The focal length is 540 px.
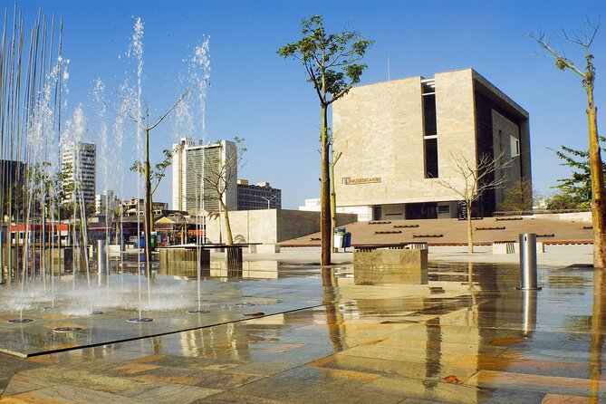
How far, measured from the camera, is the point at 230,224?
5034 centimetres

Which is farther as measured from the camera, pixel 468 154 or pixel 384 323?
pixel 468 154

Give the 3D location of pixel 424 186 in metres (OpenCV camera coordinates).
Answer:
(16.74, -2.19, 75.12)

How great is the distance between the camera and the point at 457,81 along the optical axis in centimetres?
7406

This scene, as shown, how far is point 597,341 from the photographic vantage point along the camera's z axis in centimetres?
509

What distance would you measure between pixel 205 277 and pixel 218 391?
433 inches

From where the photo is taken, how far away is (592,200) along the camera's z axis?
1571 centimetres

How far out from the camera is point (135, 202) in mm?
78812

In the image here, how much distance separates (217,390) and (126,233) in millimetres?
76809

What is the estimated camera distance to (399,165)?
254ft

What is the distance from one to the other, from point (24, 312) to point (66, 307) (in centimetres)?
67

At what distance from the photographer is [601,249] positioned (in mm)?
15375

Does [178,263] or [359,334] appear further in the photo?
[178,263]

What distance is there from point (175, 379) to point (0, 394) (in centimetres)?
120

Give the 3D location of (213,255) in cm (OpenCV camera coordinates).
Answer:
(-461, 277, 2798)

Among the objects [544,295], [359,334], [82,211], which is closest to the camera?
[359,334]

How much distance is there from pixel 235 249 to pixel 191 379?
682 inches

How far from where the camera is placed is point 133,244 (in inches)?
1996

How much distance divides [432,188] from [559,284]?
64.7 metres

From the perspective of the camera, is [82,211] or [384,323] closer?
[384,323]

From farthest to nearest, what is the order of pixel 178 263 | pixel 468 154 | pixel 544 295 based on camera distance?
1. pixel 468 154
2. pixel 178 263
3. pixel 544 295

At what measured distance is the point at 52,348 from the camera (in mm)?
5352

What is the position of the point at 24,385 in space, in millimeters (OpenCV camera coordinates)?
(-2078, 1370, 4070)
